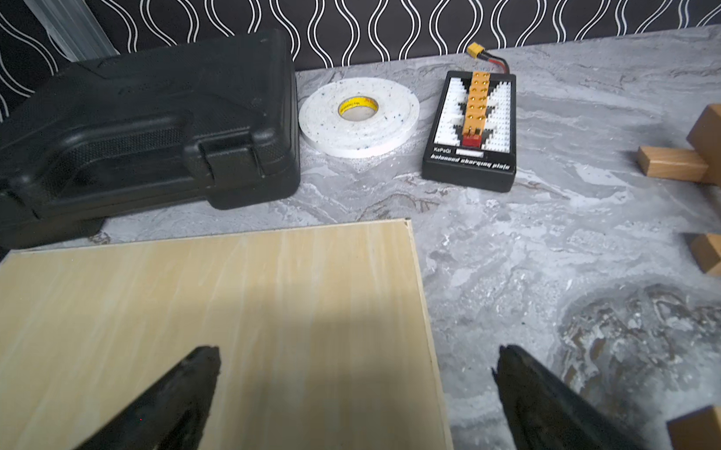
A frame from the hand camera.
Give me the range from the camera to point (158, 84). Answer in a sentence.
=> The depth of point (158, 84) is 24.8cm.
Give me the range from the camera to point (419, 364). Answer in a sentence.
=> The depth of point (419, 364) is 16.2cm.
Give me the range from the camera to point (545, 196). Answer in a sentence.
=> The depth of point (545, 196) is 22.2cm.
Give me the range from the camera to point (309, 366). Answer in a sentence.
=> The depth of point (309, 366) is 16.6cm.
Give me the range from the camera to point (382, 398). Answer in a sentence.
=> The depth of point (382, 398) is 15.5cm.
Give me the range from the camera to point (73, 273). Answer in a sentence.
=> The depth of point (73, 273) is 21.6cm.
how far between point (73, 273) and point (158, 84)
Answer in a sentence.
=> The Euclidean distance from point (73, 273) to point (158, 84) measures 15.4cm.
Between point (641, 426) and point (545, 196), what's the distance? Answer in a sentence.
=> As the crow flies, point (641, 426) to point (545, 196) is 13.3cm.
